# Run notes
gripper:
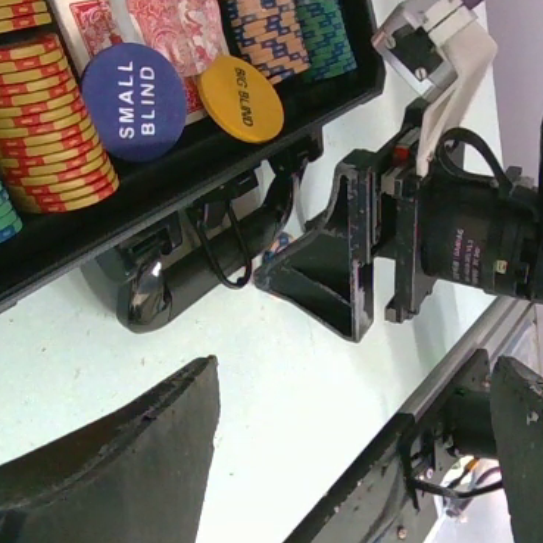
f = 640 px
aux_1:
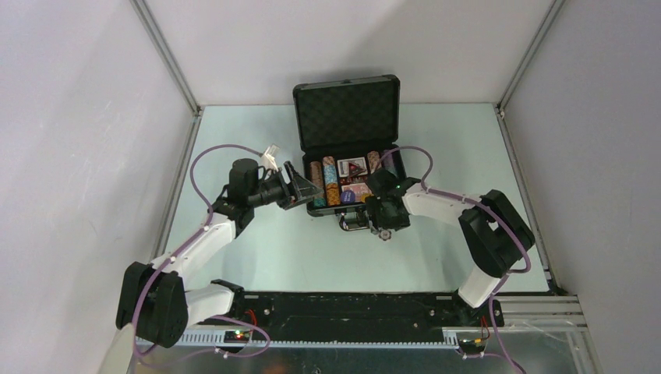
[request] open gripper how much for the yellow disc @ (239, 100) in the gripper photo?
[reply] 45 mm
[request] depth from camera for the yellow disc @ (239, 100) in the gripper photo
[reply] 308 mm
